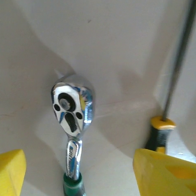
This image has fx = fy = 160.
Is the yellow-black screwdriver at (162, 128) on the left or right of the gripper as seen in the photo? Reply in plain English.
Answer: Aligning the TCP with the yellow-black screwdriver at (162, 128) requires a shift to the right.
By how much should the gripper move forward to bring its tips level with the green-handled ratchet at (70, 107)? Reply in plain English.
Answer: The axial distance from the jaws to the green-handled ratchet at (70, 107) is 15 millimeters.
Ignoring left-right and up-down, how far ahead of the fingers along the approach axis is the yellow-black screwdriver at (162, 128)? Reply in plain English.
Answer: The axial distance from the jaws to the yellow-black screwdriver at (162, 128) is 33 millimeters.
